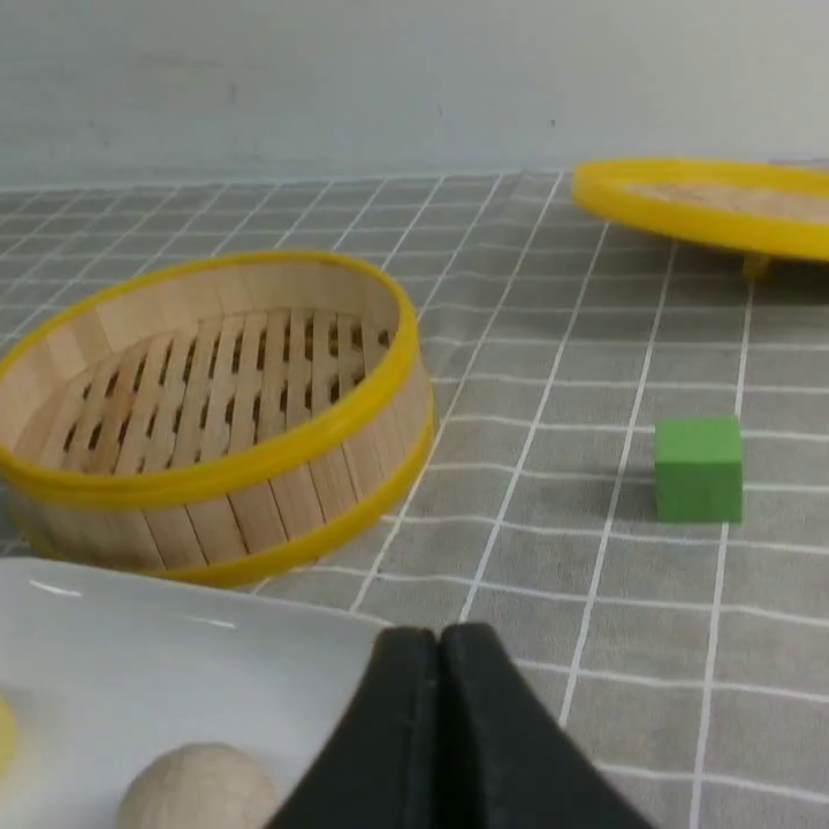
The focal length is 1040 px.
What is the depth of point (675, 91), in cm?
78.6
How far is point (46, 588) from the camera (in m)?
0.46
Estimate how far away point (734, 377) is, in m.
0.55
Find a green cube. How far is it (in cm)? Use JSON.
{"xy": [700, 445], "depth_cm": 45.0}
